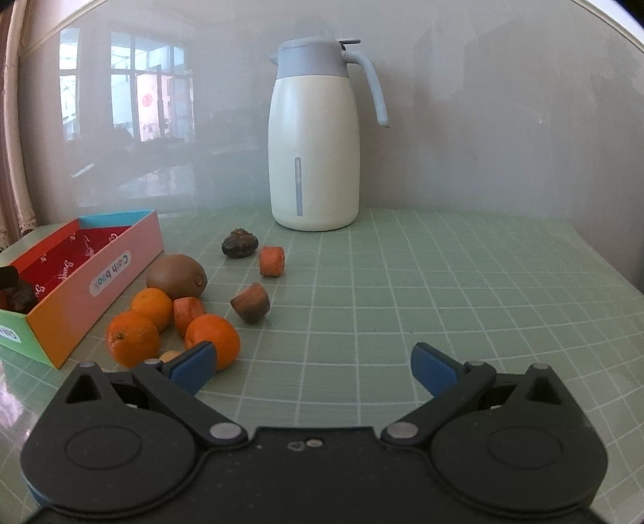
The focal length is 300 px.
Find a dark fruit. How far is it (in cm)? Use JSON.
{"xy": [240, 244], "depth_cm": 33.8}
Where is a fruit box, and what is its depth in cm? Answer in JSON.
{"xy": [81, 275], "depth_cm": 21.5}
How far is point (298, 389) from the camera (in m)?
0.18
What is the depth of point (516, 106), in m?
0.39
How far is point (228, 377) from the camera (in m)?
0.19
